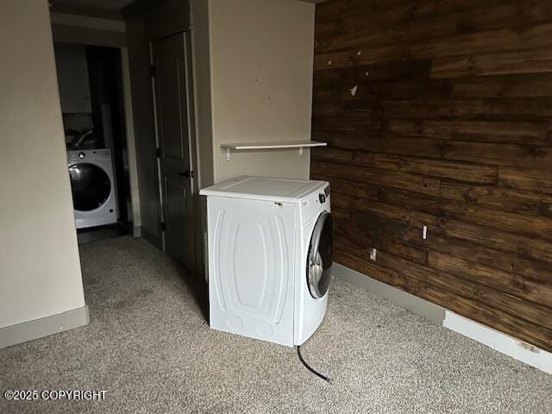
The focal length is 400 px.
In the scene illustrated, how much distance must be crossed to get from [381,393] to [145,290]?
193 centimetres

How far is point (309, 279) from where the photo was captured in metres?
2.32

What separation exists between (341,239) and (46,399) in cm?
225

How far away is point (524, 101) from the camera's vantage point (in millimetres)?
2094

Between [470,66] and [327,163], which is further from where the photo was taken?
[327,163]

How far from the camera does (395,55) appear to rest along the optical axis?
268 centimetres

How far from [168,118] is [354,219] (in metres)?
1.77

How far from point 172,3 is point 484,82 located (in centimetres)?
228

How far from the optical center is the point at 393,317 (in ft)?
9.00

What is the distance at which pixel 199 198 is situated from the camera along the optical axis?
125 inches

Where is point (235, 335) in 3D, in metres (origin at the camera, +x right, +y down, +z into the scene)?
(-0.25, 0.80, 2.50)

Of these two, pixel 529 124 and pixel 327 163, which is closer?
pixel 529 124

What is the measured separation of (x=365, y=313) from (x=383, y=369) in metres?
0.61

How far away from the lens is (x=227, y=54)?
2.77 meters

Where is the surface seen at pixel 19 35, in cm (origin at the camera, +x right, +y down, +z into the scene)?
(-136, -91, 214)

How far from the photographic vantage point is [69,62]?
16.3 feet

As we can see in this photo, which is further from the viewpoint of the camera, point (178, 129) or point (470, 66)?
point (178, 129)

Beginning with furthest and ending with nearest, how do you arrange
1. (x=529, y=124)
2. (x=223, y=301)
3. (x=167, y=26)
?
1. (x=167, y=26)
2. (x=223, y=301)
3. (x=529, y=124)

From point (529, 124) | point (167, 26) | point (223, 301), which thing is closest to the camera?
point (529, 124)

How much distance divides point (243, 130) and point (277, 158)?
39 centimetres

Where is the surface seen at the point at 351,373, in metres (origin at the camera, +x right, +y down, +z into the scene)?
(0.41, 0.90, 2.16)

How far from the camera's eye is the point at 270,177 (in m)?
3.05

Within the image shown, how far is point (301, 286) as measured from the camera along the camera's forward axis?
2.27 meters
